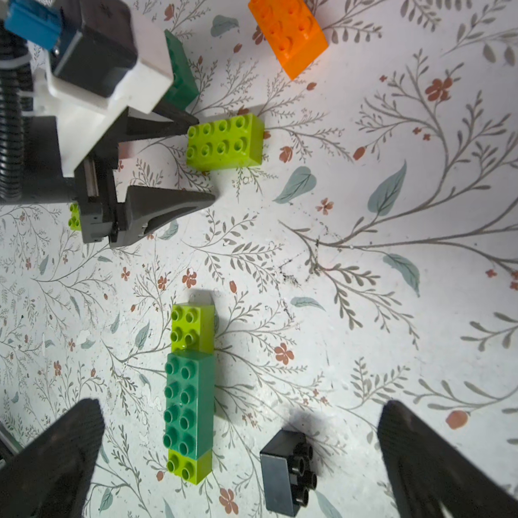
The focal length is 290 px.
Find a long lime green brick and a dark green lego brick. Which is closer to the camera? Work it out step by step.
Long lime green brick: pixel (222, 143), depth ≈ 23.0 cm
Dark green lego brick: pixel (191, 365), depth ≈ 20.8 cm
Compare the depths: 20.8 < 23.0
Closer to the camera: dark green lego brick
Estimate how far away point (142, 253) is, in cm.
30.3
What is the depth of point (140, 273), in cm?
30.4
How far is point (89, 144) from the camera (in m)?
0.162
